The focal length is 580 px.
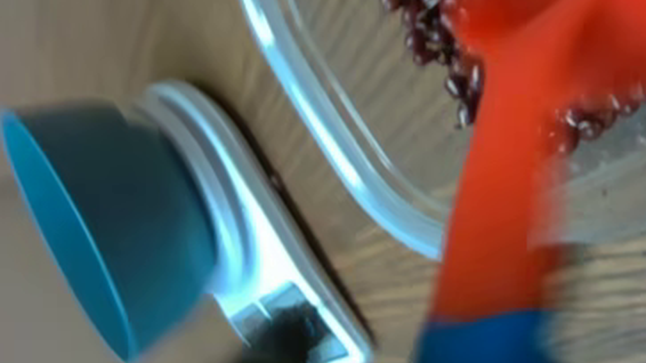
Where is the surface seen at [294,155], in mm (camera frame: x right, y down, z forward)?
(-14, -15, 328)

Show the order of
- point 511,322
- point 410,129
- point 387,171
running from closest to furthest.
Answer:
1. point 511,322
2. point 410,129
3. point 387,171

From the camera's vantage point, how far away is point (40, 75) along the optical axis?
2.367 ft

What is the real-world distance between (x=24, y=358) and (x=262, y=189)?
0.85 meters

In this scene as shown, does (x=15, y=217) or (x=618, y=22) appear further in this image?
(x=15, y=217)

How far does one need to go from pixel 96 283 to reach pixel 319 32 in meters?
0.27

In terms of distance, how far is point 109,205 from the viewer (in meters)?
0.31

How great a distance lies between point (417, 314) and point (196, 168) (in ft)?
0.48

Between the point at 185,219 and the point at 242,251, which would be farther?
the point at 242,251

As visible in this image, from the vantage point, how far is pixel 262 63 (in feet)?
1.03

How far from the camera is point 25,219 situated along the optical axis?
1080 millimetres

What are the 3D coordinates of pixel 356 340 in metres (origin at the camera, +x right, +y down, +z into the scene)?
(0.021, 0.089, 0.334)

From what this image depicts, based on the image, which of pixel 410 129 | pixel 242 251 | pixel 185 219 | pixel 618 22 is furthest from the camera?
pixel 242 251

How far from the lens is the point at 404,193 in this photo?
10.38 inches

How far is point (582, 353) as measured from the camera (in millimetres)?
218

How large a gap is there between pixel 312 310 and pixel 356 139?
0.387 ft

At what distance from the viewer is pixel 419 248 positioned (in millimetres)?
272

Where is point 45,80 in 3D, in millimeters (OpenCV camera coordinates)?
(-316, -118, 710)

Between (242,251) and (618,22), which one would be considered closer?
(618,22)

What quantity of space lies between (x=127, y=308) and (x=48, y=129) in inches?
3.99

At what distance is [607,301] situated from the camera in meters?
0.20

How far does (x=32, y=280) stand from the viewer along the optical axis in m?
1.06

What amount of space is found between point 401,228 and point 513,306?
0.686ft
